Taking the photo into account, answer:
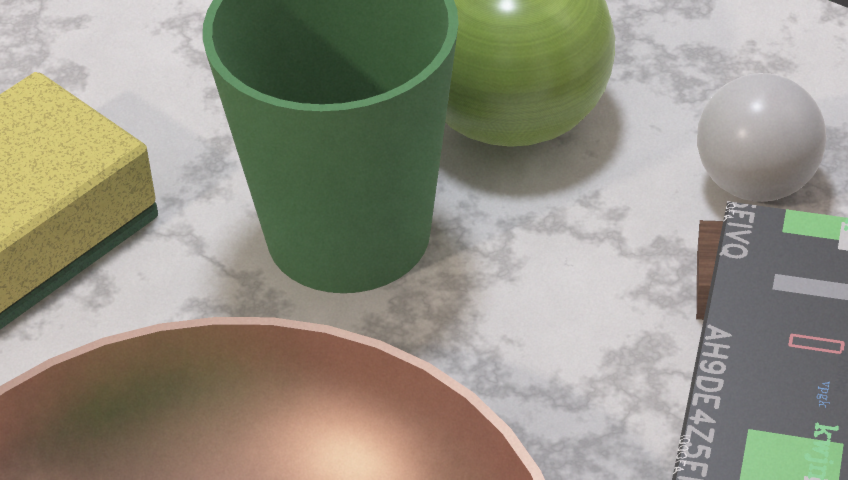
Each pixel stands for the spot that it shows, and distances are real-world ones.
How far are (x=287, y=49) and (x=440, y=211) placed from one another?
78 millimetres

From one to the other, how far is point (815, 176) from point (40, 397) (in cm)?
27.7

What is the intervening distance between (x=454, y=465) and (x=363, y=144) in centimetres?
10.2

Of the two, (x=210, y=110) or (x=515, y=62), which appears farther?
(x=210, y=110)

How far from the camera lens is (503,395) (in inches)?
27.67

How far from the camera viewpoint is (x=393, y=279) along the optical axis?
0.74 metres

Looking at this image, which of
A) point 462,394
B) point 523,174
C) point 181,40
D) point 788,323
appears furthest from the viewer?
point 181,40

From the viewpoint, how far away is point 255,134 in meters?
0.68

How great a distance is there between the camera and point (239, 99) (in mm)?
673

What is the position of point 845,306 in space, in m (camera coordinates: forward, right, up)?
(0.450, 0.085, -0.013)

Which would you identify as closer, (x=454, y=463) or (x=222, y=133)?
(x=454, y=463)

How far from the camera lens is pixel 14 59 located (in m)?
0.82

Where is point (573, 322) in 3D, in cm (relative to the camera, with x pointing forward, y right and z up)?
(72.3, 4.8, -2.7)

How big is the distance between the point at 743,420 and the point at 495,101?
324 mm

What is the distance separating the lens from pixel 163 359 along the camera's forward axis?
66.9cm

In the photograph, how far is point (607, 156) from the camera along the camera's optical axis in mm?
776

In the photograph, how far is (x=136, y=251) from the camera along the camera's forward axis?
752 millimetres
